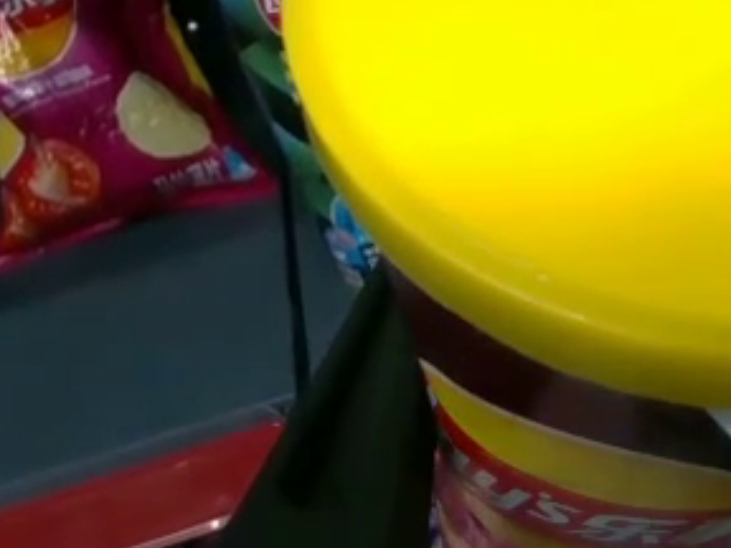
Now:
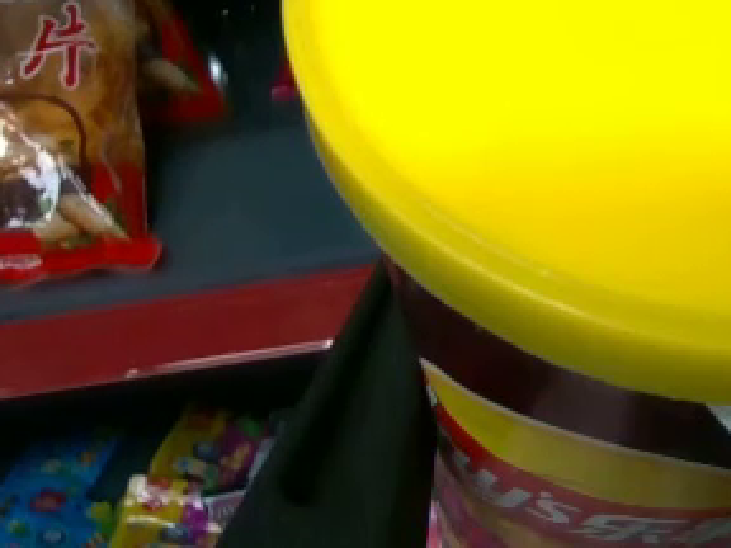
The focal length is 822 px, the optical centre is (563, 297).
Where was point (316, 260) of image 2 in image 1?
[26, 485]
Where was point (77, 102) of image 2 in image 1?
out of view
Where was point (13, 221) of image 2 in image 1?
out of view
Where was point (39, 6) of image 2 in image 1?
out of view
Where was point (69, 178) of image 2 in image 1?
out of view
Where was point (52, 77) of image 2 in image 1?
out of view
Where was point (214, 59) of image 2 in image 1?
out of view
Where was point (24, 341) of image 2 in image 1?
out of view
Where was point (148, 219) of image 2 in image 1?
out of view
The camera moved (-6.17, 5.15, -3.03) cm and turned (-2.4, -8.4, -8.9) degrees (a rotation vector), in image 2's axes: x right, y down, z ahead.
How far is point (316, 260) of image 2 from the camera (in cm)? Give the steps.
In image 1: (26, 485)
Lens distortion: too large to triangulate
Depth: about 41.2 cm
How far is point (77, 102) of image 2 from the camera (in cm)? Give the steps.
In image 1: out of view, so can't triangulate
Depth: about 43.9 cm
